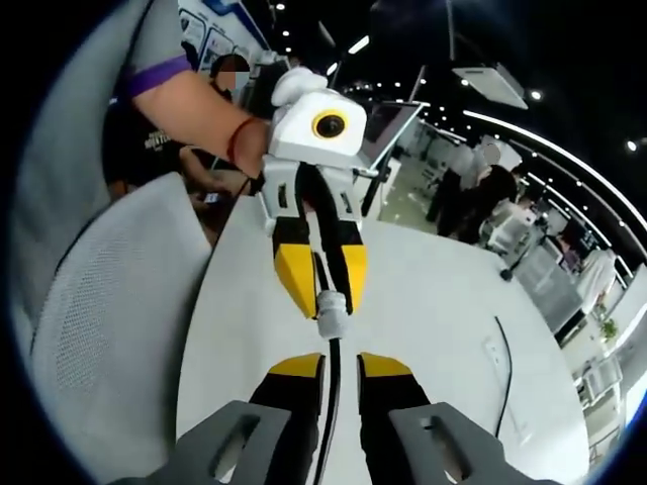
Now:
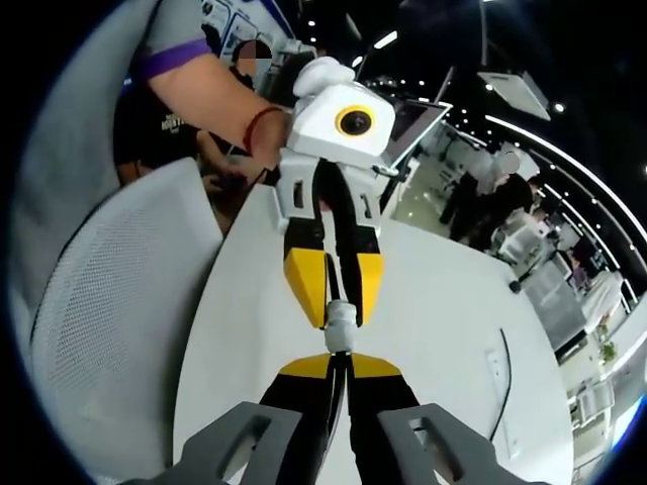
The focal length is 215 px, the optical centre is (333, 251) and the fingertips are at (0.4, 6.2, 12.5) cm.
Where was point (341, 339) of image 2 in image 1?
[333, 326]
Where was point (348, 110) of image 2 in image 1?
[323, 115]
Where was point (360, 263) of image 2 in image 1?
[345, 254]
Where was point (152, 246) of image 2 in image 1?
[144, 259]
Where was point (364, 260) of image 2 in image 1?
[348, 251]
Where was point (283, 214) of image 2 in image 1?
[270, 215]
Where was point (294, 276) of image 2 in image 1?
[284, 270]
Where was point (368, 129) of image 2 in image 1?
[342, 131]
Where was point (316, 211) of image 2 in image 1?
[300, 210]
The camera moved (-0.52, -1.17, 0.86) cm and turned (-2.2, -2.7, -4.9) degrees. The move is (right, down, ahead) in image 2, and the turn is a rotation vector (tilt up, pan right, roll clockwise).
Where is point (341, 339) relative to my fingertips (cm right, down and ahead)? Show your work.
Same point in image 1: (333, 326)
Lens distortion: too large to triangulate
Depth ≈ 11.6 cm
Right of the camera ≈ 0.5 cm
Down from the camera ≈ 5.0 cm
Offset = (right, down, depth) − fingertips = (0.5, 5.0, 11.6) − (0.4, 6.2, 12.5) = (0.1, -1.2, -0.9) cm
Would closing now pinch that exact spot? maybe
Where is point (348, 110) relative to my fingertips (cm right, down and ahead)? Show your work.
Same point in image 1: (323, 115)
Lens distortion: too large to triangulate
Depth ≈ 13.1 cm
Right of the camera ≈ 1.1 cm
Down from the camera ≈ -10.2 cm
Offset = (right, down, depth) − fingertips = (1.1, -10.2, 13.1) − (0.4, 6.2, 12.5) = (0.7, -16.4, 0.6) cm
Would closing now pinch that exact spot? no
